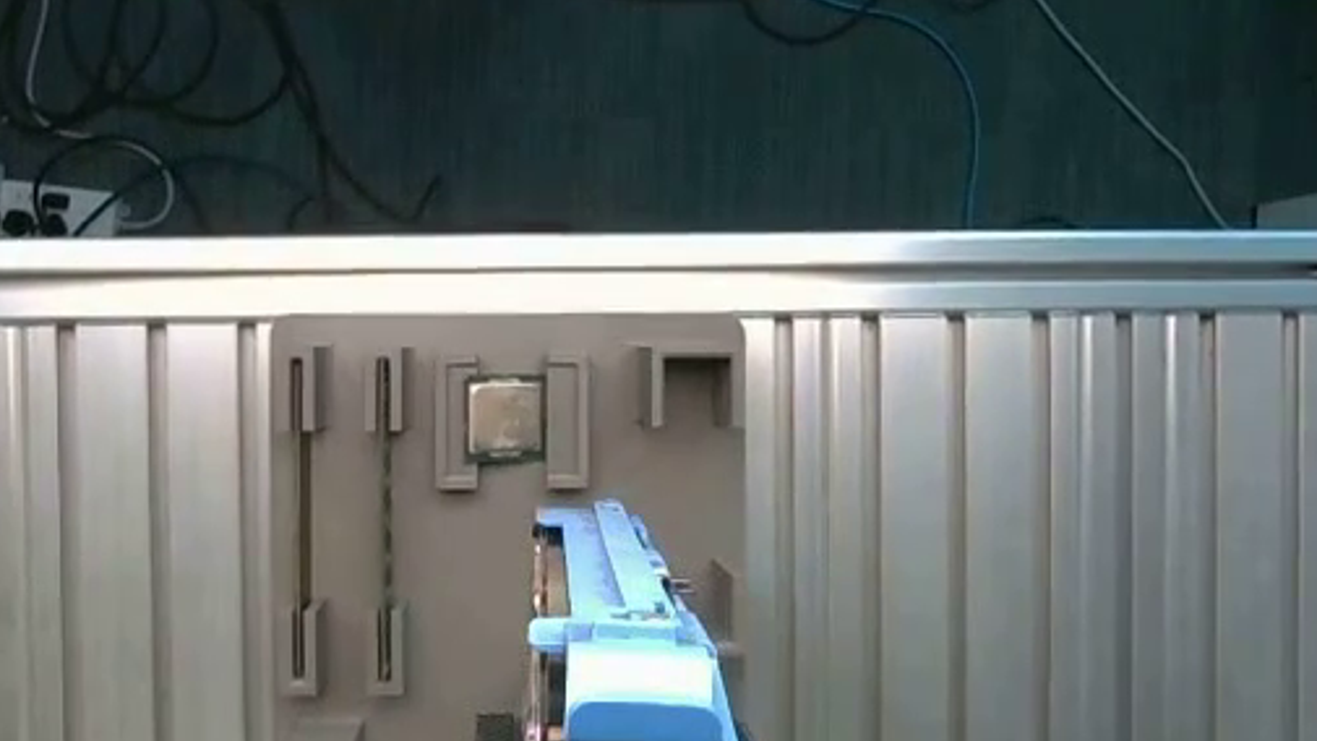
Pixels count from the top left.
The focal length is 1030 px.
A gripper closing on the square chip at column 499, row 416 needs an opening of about 3 cm.
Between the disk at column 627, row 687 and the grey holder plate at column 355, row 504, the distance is 35 cm.
